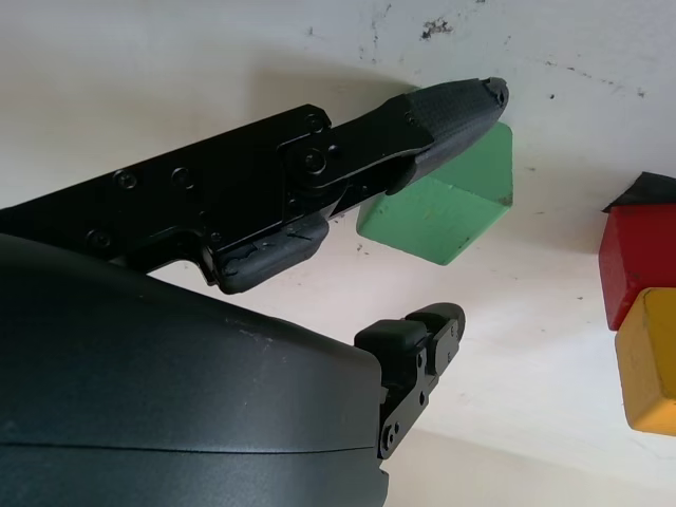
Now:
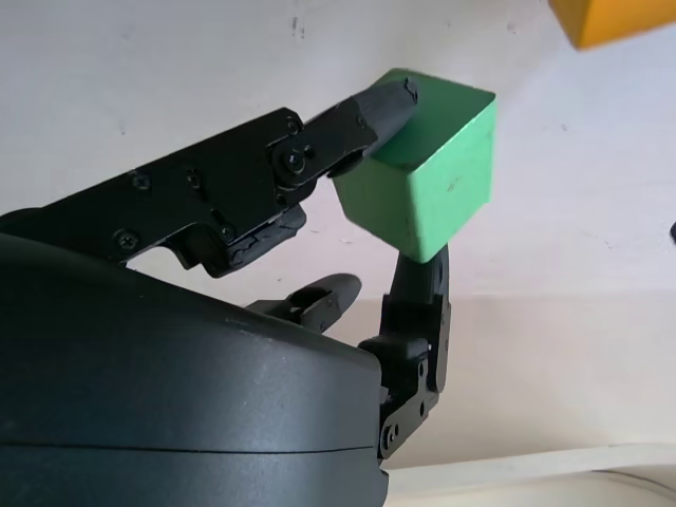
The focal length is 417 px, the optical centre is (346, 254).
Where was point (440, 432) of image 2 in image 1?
out of view
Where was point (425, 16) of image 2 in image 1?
[491, 268]
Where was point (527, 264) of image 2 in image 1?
[561, 443]
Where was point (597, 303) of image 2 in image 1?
[636, 492]
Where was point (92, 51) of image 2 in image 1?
hidden
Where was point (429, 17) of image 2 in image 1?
[496, 269]
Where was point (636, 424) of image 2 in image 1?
out of view
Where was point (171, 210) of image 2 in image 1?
on the gripper
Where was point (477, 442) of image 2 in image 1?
out of view
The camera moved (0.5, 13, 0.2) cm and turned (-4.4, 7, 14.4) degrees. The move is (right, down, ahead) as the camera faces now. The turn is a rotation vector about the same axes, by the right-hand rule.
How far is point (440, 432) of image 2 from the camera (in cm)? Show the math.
Match in image 1: out of view, so can't triangulate
Estimated depth ~ 69.2 cm
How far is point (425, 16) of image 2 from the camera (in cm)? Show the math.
Match in image 1: (491, 268)
Lens distortion: small
Without the rotation = (491, 268) rotated by (4.4, -7, -14.4) degrees = (432, 207)
Disparity in y = 207 - 16 = 191 px
Pixels from centre = 207 - 254 = -47 px
Depth = (focal length * move down - pixels from centre * move ahead) / disparity = (417 * 13 - (-47) * 0.2) / 191 = (5421 - (-9.4)) / 191 = 5430.4 / 191 = 28.4 cm
